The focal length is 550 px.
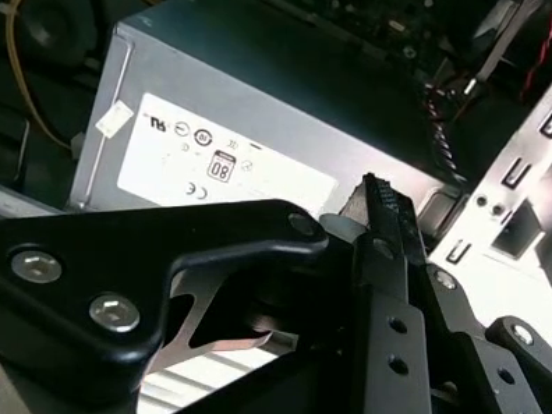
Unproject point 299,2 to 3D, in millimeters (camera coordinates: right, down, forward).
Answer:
(14, -116, 321)

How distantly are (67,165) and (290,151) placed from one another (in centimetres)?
12.8

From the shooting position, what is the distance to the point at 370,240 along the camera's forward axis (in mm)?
124

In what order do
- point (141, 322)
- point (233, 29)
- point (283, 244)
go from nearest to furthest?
point (141, 322) < point (283, 244) < point (233, 29)

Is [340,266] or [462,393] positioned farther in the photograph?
[340,266]

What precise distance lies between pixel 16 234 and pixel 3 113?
0.164m

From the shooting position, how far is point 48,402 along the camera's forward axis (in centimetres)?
7.3

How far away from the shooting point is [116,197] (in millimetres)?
231

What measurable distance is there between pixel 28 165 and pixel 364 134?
0.505ft

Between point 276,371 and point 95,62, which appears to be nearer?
point 276,371

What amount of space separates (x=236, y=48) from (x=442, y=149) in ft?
0.320

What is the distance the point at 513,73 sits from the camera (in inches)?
7.28

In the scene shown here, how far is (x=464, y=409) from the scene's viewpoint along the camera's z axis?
0.284ft

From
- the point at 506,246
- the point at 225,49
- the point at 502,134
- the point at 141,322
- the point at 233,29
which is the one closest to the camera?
the point at 141,322

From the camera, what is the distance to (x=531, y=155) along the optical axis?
7.25 inches

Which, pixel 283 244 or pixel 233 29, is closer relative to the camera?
pixel 283 244

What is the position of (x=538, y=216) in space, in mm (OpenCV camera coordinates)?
(185, 6, 372)

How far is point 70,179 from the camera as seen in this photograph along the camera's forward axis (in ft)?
0.873

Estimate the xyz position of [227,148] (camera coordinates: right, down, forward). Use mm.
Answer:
(-18, -22, 214)

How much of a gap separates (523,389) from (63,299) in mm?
73

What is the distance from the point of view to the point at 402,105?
0.905 feet

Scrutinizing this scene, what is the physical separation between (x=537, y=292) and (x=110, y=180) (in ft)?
1.084

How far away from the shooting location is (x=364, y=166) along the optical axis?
8.25 inches
